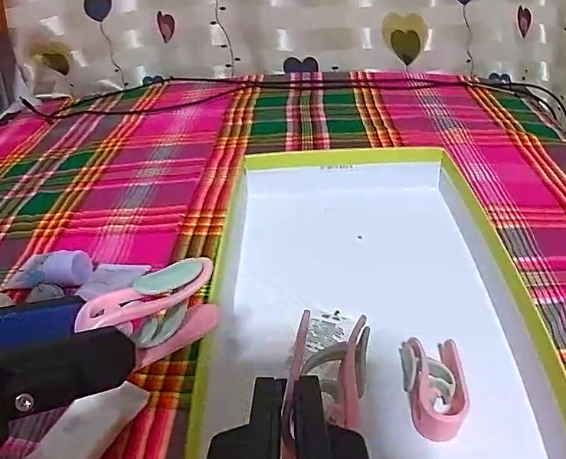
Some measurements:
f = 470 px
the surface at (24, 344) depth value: 0.11 metres
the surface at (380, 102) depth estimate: 0.51 metres
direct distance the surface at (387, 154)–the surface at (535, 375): 0.20 metres
